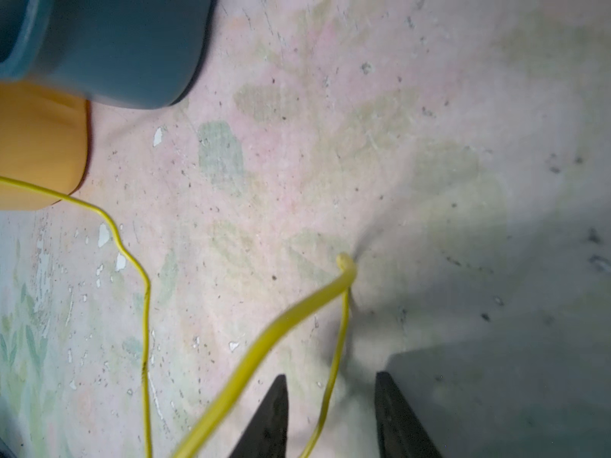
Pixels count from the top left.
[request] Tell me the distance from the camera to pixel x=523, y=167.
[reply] 7.1 cm
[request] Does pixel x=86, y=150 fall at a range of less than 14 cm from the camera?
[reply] no
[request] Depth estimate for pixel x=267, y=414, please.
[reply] 7.3 cm
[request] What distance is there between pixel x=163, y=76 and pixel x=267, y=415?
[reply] 15.9 cm
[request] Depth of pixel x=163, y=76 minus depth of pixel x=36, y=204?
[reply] -11.2 cm
